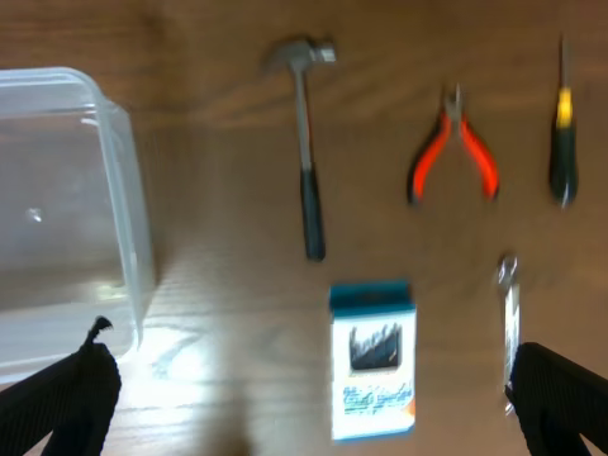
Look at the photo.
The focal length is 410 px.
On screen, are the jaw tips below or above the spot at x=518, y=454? Above
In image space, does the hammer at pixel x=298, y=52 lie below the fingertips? No
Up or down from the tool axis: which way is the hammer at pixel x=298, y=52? Up
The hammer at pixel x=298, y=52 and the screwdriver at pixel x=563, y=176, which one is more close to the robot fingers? The hammer
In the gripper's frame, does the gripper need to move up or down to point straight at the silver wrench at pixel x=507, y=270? Down
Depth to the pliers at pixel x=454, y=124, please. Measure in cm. 36.8 cm
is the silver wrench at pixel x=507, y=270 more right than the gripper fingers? Yes
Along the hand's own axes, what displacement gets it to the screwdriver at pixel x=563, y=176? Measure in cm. 23.2 cm right / 4.4 cm down / 29.3 cm forward
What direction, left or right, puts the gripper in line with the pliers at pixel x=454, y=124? Right
